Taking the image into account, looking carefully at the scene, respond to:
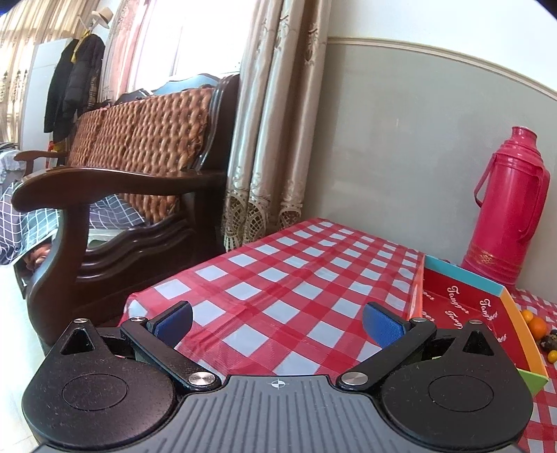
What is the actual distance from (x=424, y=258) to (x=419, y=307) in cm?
17.5

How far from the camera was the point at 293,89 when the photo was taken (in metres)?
0.589

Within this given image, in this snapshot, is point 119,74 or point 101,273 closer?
point 101,273

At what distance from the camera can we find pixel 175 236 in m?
0.693

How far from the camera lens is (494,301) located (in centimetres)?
30.7

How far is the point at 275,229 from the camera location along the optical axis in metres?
0.709

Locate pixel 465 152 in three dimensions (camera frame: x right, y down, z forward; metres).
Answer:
(0.462, -0.216, 0.484)

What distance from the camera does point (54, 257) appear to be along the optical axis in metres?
0.387

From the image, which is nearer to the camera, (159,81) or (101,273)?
(101,273)

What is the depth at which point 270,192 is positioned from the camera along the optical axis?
0.654 metres

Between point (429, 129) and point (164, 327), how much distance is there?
0.679 m

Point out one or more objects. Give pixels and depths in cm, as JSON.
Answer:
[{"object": "box", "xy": [462, 306], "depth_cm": 33.3}, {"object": "wooden sofa", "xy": [104, 195], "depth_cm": 42.8}]

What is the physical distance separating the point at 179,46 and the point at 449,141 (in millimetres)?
1327

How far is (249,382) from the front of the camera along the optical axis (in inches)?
2.36

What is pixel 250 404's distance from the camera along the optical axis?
0.052 metres

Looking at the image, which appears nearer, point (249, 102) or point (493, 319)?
point (493, 319)

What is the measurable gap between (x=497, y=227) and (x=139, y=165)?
108.5 centimetres

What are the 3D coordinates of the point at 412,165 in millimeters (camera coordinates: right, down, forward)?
(338, -189, 569)
